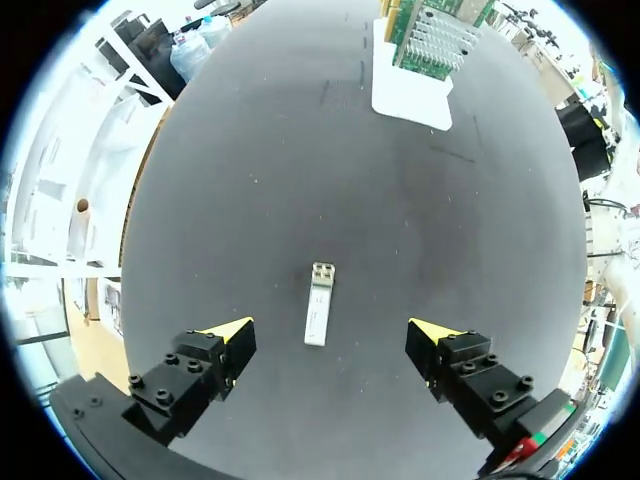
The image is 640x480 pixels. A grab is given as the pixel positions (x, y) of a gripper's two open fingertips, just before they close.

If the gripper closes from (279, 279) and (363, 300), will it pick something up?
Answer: Yes

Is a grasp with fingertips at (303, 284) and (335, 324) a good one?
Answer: No

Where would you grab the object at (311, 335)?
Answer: [[293, 300], [345, 307]]

